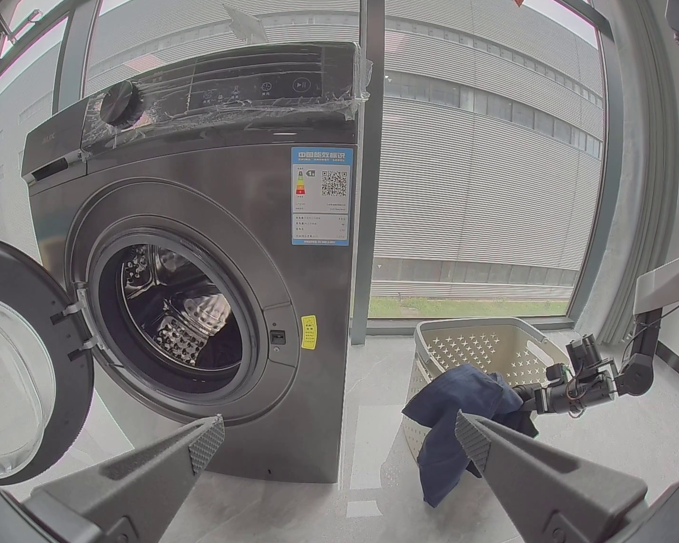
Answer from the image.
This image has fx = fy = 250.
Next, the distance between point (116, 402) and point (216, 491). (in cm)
32.8
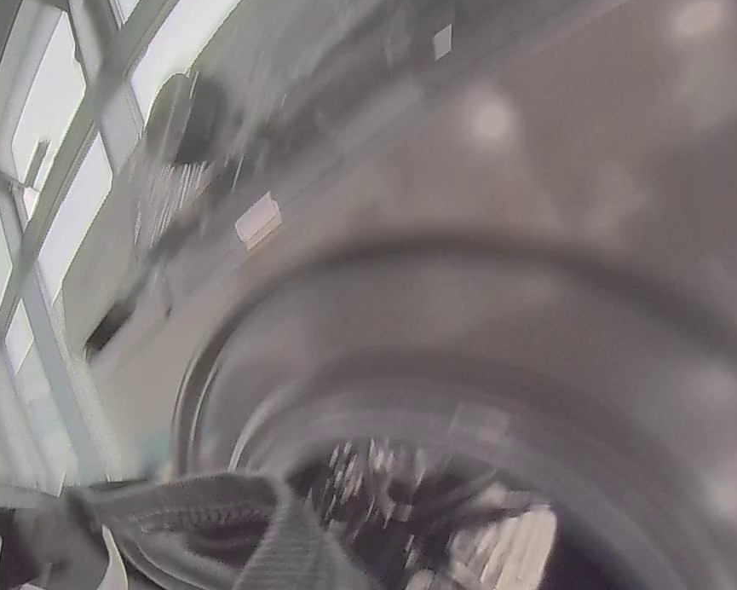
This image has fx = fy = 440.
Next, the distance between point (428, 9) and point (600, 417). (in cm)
15.1
